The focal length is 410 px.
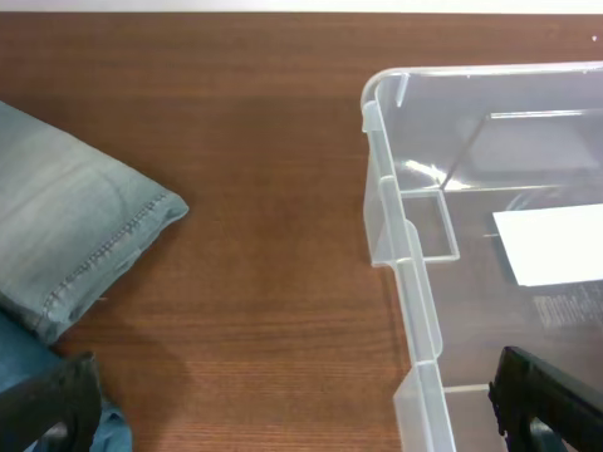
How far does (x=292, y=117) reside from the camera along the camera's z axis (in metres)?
0.434

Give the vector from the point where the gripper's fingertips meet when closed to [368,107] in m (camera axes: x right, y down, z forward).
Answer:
(0.043, -0.109, 0.162)

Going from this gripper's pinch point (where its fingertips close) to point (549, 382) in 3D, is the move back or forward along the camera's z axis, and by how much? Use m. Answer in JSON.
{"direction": "back", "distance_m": 0.019}

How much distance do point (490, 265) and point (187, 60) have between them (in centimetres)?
39.3

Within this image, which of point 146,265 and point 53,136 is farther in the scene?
point 53,136

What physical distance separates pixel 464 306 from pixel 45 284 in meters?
0.323

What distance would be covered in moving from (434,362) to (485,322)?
17.2 centimetres

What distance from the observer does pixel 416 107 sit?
286 millimetres

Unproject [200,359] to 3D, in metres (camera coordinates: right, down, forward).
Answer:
(-0.078, 0.103, 0.314)

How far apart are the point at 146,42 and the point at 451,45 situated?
36.9 centimetres

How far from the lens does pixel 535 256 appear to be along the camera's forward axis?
1.156 ft

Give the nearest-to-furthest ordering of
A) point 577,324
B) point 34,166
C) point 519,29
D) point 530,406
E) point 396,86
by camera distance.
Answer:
1. point 530,406
2. point 396,86
3. point 577,324
4. point 34,166
5. point 519,29

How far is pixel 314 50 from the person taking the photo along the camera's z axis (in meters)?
0.485

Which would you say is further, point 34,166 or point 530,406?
point 34,166

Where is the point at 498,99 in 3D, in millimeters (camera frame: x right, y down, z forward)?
(138, -89, 286)

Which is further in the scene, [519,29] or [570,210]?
[519,29]

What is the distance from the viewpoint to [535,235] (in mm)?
362

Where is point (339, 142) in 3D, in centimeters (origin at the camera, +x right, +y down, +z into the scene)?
(3.9, -8.5, 41.8)

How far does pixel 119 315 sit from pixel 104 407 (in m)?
0.088

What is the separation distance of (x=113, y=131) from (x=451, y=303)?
36.9 centimetres

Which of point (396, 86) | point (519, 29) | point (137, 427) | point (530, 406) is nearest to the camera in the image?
point (530, 406)

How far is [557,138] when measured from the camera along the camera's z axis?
0.327 m

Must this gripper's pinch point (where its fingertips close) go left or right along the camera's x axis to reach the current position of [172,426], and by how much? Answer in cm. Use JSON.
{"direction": "left", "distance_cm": 9.2}

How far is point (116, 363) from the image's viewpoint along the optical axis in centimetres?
31.2

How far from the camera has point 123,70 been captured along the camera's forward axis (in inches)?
18.42

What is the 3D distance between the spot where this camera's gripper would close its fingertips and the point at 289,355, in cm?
23.0

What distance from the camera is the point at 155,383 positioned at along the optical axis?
0.305 meters
